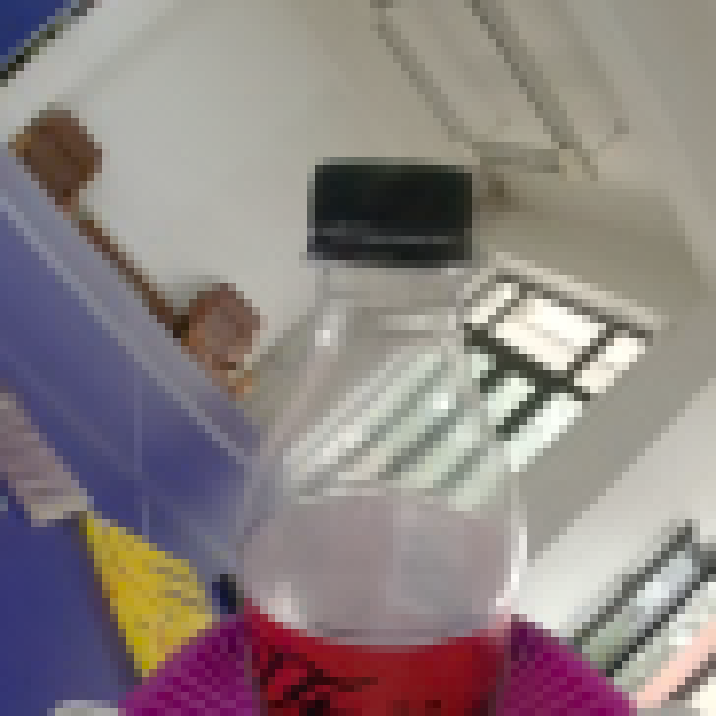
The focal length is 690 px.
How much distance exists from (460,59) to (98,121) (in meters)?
3.283

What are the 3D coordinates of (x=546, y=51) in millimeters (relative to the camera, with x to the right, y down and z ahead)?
(1309, -2133, 4333)

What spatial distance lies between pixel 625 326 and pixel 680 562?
73.05 inches

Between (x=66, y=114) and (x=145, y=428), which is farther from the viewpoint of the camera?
(x=66, y=114)

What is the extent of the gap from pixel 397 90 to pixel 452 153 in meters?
0.895

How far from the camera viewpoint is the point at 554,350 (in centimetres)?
543.1

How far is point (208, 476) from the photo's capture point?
1.405m

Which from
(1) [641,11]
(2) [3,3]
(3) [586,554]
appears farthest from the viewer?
(2) [3,3]

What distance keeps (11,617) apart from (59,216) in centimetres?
189.4

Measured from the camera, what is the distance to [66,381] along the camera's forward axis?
1.063m

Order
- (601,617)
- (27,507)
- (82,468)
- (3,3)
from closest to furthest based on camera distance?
(27,507) < (82,468) < (601,617) < (3,3)

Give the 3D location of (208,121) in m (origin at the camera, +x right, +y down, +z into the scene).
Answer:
(-1.386, -2.171, 5.996)

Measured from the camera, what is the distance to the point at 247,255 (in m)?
6.532

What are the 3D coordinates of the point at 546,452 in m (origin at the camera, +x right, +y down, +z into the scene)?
(1.096, 0.552, 3.885)

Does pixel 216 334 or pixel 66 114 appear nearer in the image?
pixel 66 114

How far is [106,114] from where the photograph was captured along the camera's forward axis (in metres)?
5.671

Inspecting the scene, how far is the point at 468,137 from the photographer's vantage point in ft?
18.035

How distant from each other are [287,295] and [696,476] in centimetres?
434.1

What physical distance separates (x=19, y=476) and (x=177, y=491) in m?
0.491

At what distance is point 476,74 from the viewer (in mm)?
5550

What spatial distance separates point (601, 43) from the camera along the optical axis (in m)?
2.992

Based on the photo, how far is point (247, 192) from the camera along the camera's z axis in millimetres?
6325

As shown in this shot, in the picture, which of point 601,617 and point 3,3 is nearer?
point 601,617
